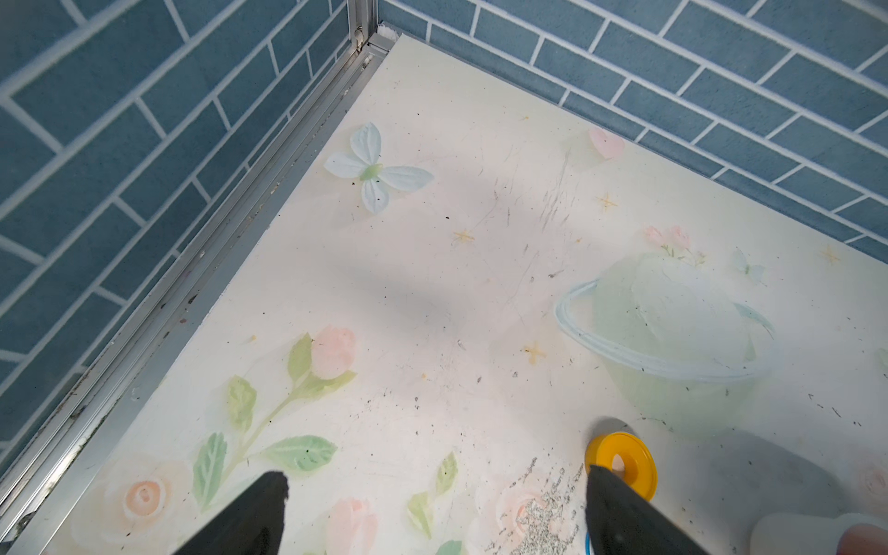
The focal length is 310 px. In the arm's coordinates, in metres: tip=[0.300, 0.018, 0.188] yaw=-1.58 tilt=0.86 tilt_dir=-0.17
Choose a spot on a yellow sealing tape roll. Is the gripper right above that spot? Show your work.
Yellow sealing tape roll: pixel (621, 444)
Spot straight below the gripper: (393, 445)
Error right in the picture ≈ 0.200 m
Error up in the picture ≈ 0.000 m
Picture right, in the arm's axes = (cos(yaw), sin(yaw)) = (cos(-1.58), sin(-1.58)) = (-0.009, -1.000)
Picture up, in the arm's axes = (-sin(yaw), cos(yaw)) = (1.000, -0.009)
Move = error right × picture right + error up × picture up = 0.200 × (-0.009, -1.000) + 0.000 × (1.000, -0.009) = (-0.002, -0.200) m
Goal = tip + move = (0.300, 0.018) + (-0.002, -0.200) = (0.298, -0.182) m
Length of the move = √((-0.002)² + (-0.200)²) = 0.200 m
Lined up (within 0.02 m)? 0.200 ≥ 0.02, so no
